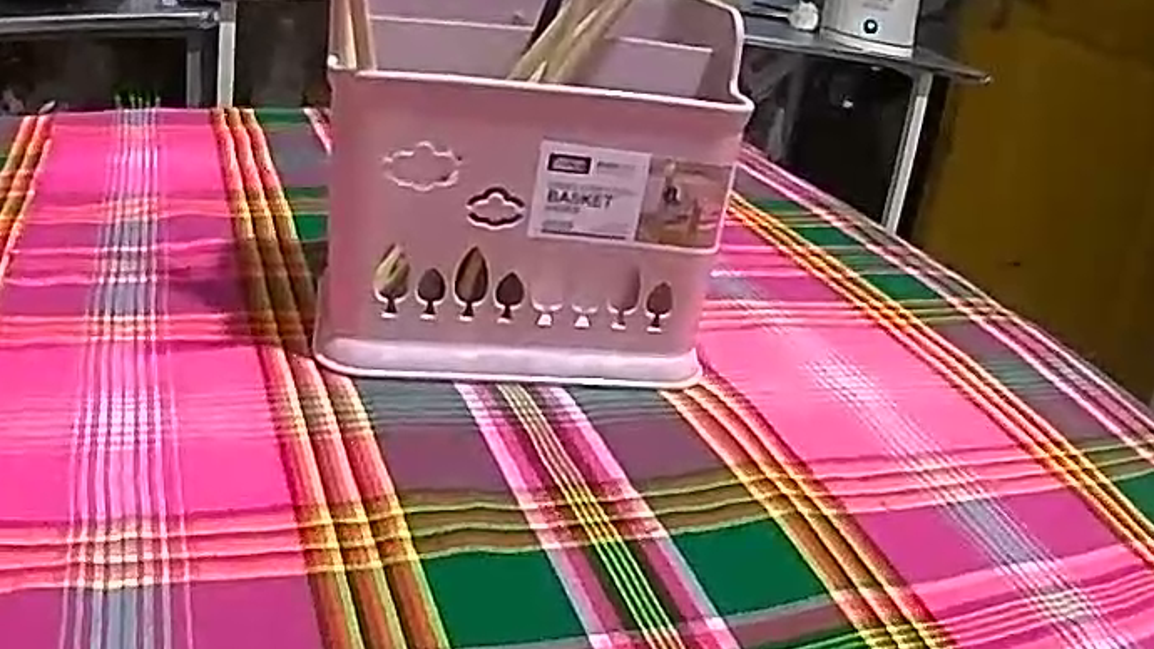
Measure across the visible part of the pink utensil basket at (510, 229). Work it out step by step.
Real size ≈ 13.7 cm
Edges: (332, 166), (728, 191)
Size in the image = sqrt((728 - 332)^2 + (191 - 166)^2) = 397 px
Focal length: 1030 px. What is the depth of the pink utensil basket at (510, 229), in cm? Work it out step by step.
Depth = focal length * real size / size in the image = 1030 * 13.7 / 397 = 35.5 cm
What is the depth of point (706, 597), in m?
0.28
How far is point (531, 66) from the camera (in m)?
0.35
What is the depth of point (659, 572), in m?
0.29
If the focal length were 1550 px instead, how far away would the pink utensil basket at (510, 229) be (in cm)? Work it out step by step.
Depth = focal length * real size / size in the image = 1550 * 13.7 / 397 = 53.5 cm
